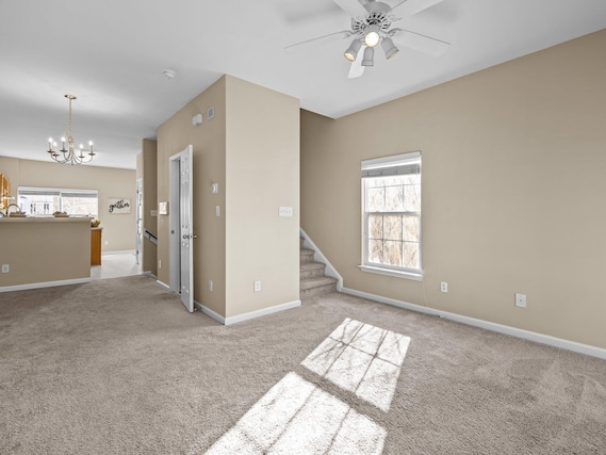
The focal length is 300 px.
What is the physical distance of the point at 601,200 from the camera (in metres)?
2.73

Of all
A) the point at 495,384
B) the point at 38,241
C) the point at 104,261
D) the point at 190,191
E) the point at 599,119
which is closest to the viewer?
the point at 495,384

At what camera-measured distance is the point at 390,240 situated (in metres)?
4.32

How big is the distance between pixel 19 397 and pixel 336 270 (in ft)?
12.9

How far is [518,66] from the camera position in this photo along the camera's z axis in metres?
3.14

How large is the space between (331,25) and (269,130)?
4.71ft

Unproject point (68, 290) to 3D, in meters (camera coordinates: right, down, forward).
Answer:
(-3.86, 1.03, 4.81)

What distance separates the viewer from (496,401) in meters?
2.05

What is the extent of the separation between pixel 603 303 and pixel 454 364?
145 cm

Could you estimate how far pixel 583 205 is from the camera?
2810 mm

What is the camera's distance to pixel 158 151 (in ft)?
17.6

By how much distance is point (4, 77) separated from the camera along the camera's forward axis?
336cm

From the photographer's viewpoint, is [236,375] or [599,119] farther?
[599,119]

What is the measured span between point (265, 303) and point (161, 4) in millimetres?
3091

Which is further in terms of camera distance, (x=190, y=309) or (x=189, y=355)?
(x=190, y=309)

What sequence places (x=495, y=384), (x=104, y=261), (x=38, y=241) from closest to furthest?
(x=495, y=384) < (x=38, y=241) < (x=104, y=261)

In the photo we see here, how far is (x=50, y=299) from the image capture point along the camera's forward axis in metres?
4.23

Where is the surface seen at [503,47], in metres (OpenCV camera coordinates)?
(1.88, -1.70, 2.95)

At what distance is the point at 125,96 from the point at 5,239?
10.5 feet

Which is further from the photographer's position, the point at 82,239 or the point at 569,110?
the point at 82,239

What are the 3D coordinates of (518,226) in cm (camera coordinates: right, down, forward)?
(217, -1, 317)

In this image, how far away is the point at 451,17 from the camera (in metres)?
2.50

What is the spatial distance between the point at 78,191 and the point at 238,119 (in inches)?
315
